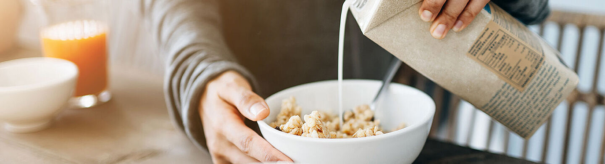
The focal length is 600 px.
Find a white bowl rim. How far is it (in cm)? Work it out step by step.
Position in the image: (353, 139)
Endpoints: (256, 122), (434, 111)
Size in the image = √((434 - 256)² + (122 - 111)²) = 178 px
Real size ≈ 14.1 cm
Distance from the camera = focal length · real size / size in the image = 600 · 14.1 / 178 = 47.5 cm
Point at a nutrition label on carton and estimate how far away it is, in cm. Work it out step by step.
Position in the image: (507, 52)
Endpoints: (482, 31), (533, 75)
Size in the image = √((533 - 482)² + (75 - 31)²) = 67 px
Real size ≈ 5.4 cm
Distance from the camera = focal length · real size / size in the image = 600 · 5.4 / 67 = 48.4 cm
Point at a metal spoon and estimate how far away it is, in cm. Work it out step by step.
Position in the image: (385, 82)
Endpoints: (343, 120), (398, 59)
Size in the image = √((398 - 343)² + (120 - 59)²) = 82 px
Real size ≈ 7.5 cm
Distance from the camera = focal length · real size / size in the image = 600 · 7.5 / 82 = 54.9 cm
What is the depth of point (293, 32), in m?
0.762
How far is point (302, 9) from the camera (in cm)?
75.4
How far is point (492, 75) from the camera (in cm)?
48.0
